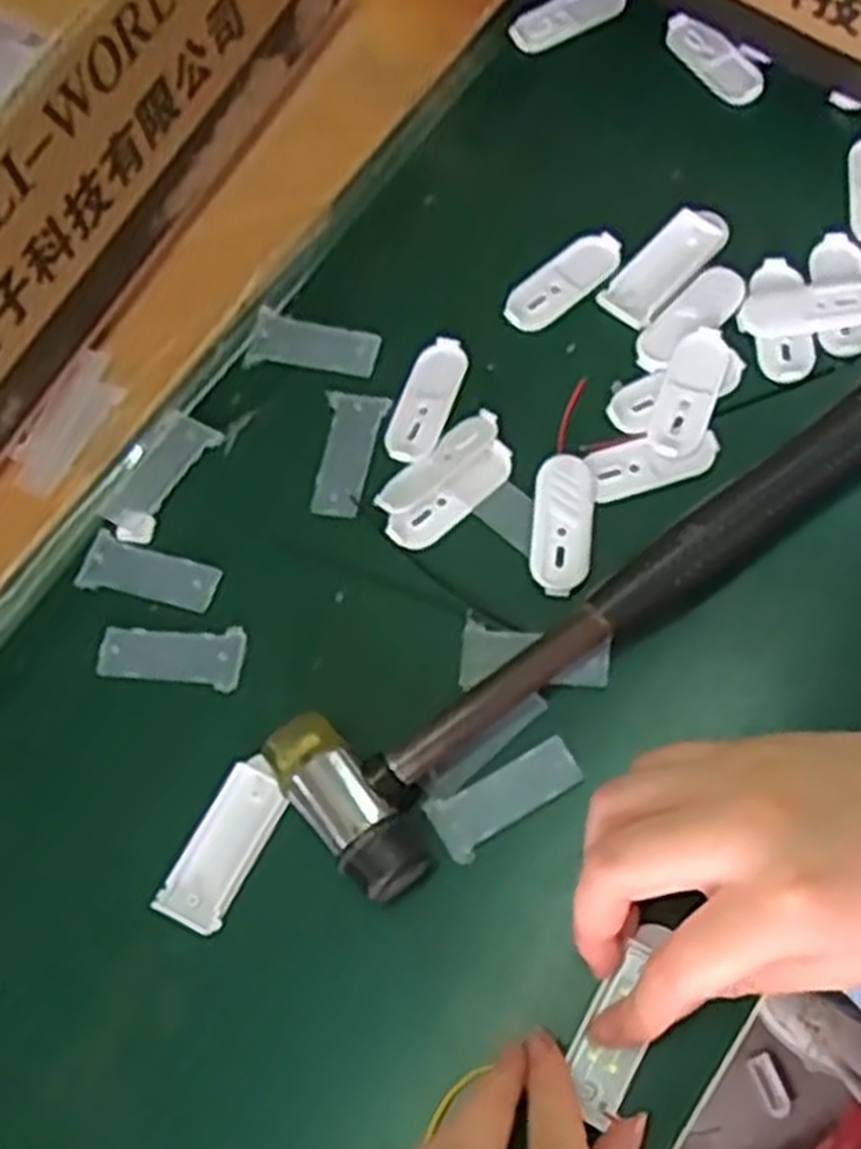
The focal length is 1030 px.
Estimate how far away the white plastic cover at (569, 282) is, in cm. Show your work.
Endpoints: (509, 325), (618, 241)
Actual span ≈ 5.0 cm
Span in pixels = √((618 − 509)² + (325 − 241)²) = 138 px
Distance from the camera = focal length × actual span ÷ span in pixels = 1030 × 5.0 ÷ 138 = 37.3 cm
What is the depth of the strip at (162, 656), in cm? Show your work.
Endpoints: (96, 660), (244, 660)
Actual span ≈ 4.9 cm
Span in pixels = 244 − 96 = 148 px
Distance from the camera = focal length × actual span ÷ span in pixels = 1030 × 4.9 ÷ 148 = 34.1 cm
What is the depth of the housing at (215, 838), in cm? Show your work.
Endpoints: (268, 763), (179, 925)
Actual span ≈ 5.7 cm
Span in pixels = √((268 − 179)² + (925 − 763)²) = 185 px
Distance from the camera = focal length × actual span ÷ span in pixels = 1030 × 5.7 ÷ 185 = 31.7 cm
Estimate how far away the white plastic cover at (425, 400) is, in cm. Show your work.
Endpoints: (454, 339), (399, 462)
Actual span ≈ 4.8 cm
Span in pixels = √((454 − 399)² + (462 − 339)²) = 135 px
Distance from the camera = focal length × actual span ÷ span in pixels = 1030 × 4.8 ÷ 135 = 36.6 cm
